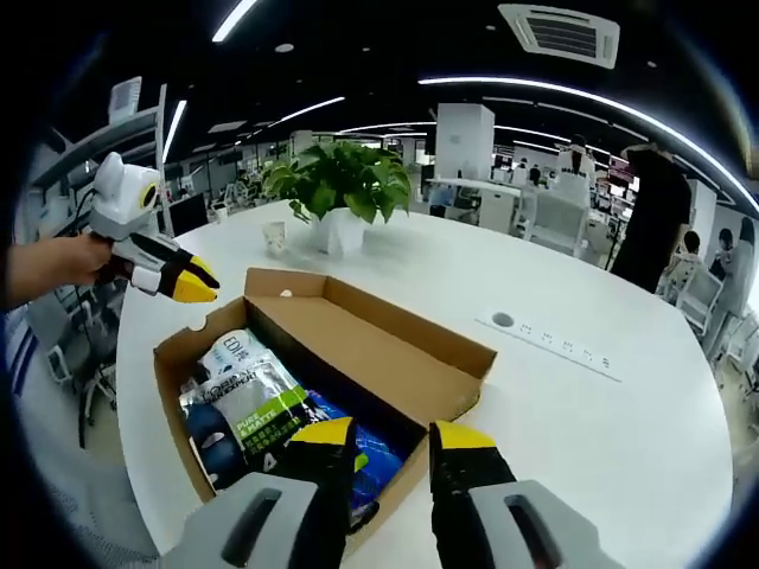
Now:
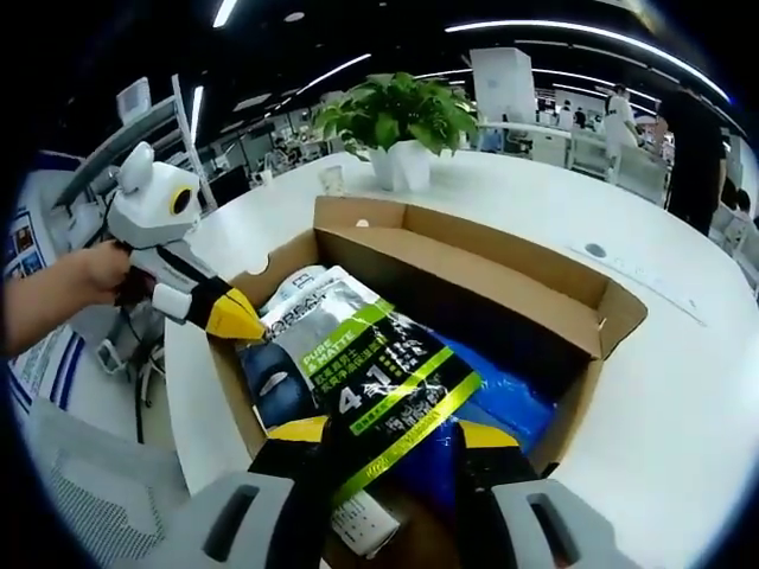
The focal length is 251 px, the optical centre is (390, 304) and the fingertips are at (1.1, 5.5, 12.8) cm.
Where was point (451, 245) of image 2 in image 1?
[361, 319]
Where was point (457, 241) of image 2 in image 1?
[366, 315]
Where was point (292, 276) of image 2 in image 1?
[223, 337]
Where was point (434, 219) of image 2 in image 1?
[348, 293]
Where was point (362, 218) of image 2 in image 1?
[286, 288]
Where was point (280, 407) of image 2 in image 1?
[219, 459]
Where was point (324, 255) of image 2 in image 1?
[251, 320]
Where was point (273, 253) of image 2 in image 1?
[210, 315]
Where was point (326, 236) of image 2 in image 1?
[253, 306]
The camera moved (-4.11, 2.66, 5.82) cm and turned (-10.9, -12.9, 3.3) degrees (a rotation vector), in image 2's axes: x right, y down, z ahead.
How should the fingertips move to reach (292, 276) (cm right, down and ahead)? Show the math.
In image 1: (223, 337)
Lens distortion: too large to triangulate
Estimated depth ≈ 25.2 cm
Right of the camera ≈ -10.5 cm
Down from the camera ≈ -3.0 cm
Offset = (right, down, depth) − fingertips = (-10.5, -3.0, 25.2) − (1.1, 5.5, 12.8) = (-11.6, -8.5, 12.4) cm
Would the fingertips close on that exact spot? no
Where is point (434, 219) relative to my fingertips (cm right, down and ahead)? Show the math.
In image 1: (348, 293)
Lens distortion: too large to triangulate
Estimated depth ≈ 32.9 cm
Right of the camera ≈ 6.0 cm
Down from the camera ≈ -11.7 cm
Offset = (right, down, depth) − fingertips = (6.0, -11.7, 32.9) − (1.1, 5.5, 12.8) = (4.9, -17.2, 20.1) cm
Would the fingertips close on that exact spot? no
